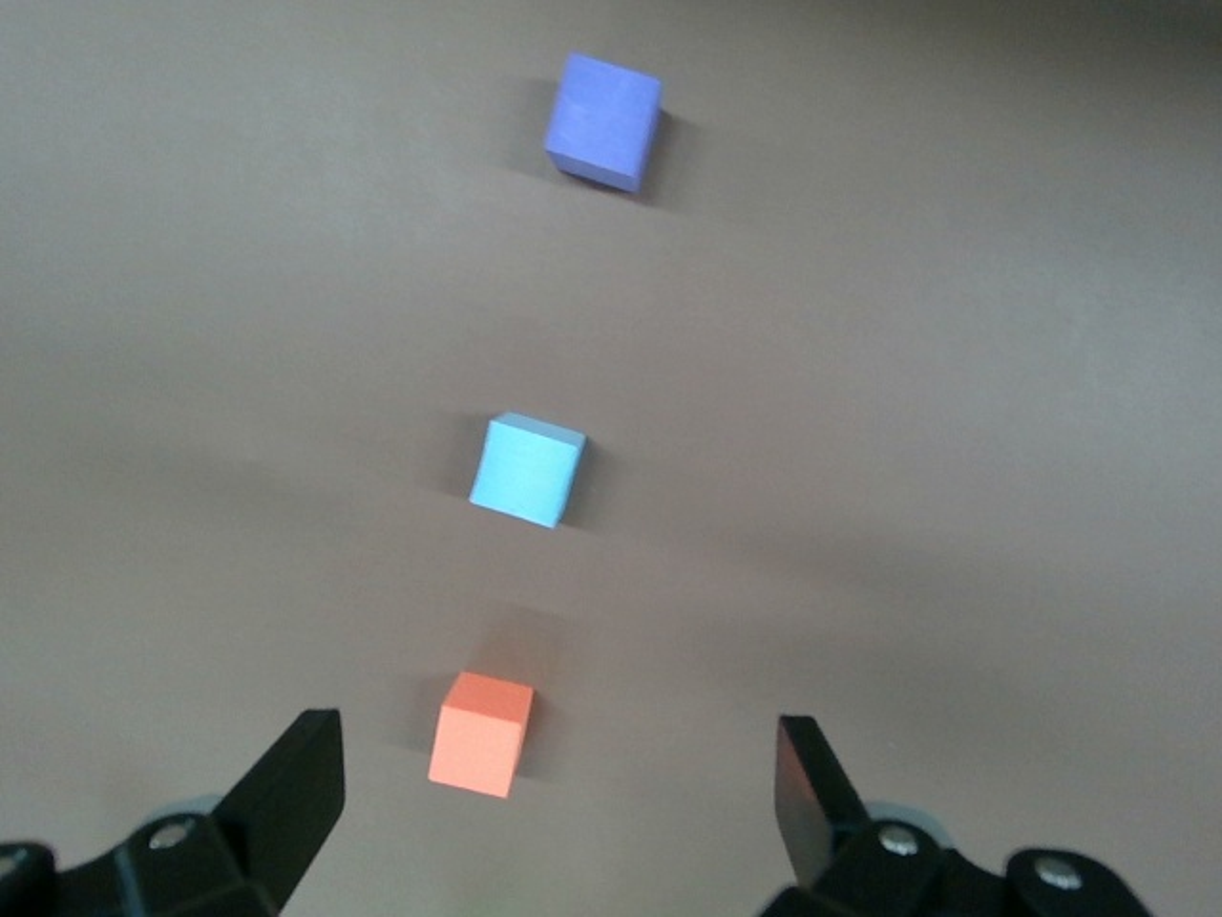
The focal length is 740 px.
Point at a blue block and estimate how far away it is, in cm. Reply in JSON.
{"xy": [608, 106], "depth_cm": 45.9}
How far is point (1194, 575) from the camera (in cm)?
55.9
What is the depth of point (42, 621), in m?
0.607
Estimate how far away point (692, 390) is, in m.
0.551
